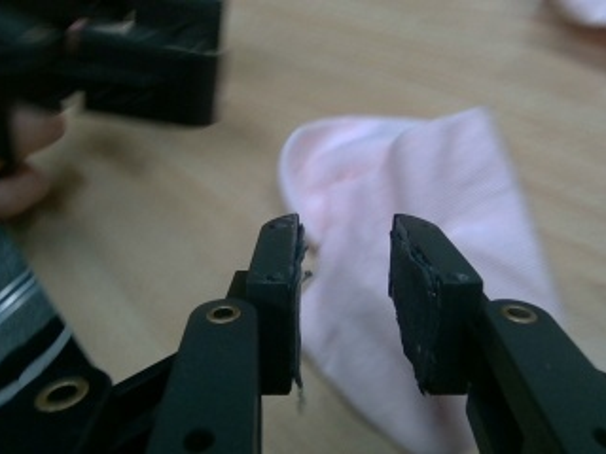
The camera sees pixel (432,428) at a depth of 5in.
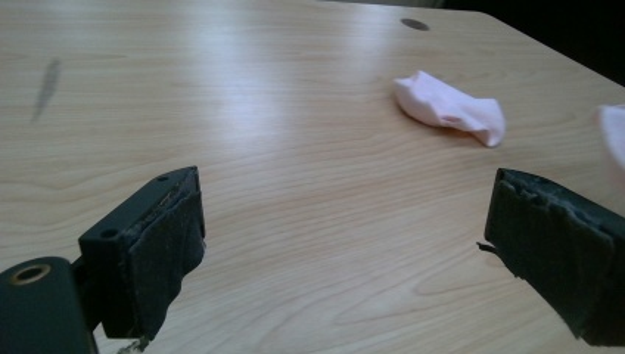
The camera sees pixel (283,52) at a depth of 14in.
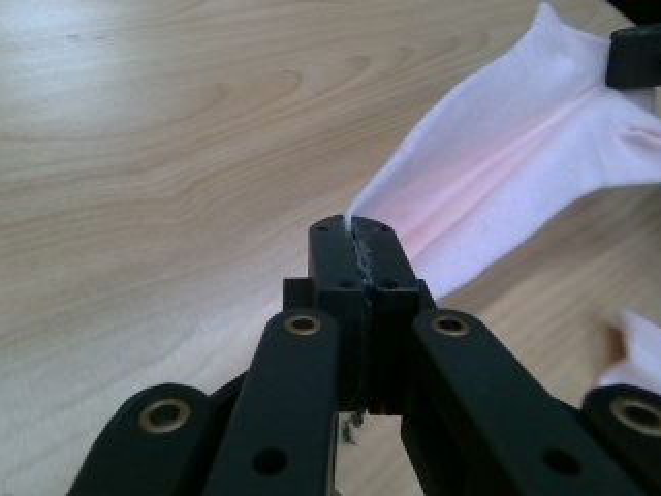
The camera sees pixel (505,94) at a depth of 7in.
